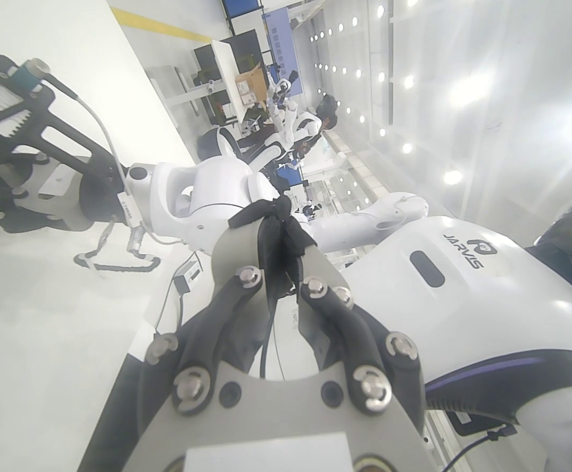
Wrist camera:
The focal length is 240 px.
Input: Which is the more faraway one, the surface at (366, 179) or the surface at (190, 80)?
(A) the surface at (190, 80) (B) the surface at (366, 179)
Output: B
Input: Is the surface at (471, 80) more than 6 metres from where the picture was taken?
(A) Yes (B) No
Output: B
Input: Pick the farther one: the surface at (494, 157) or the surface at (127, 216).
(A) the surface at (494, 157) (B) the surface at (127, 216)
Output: A
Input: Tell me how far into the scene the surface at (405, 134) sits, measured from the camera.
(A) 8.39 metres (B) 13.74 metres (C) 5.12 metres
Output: C
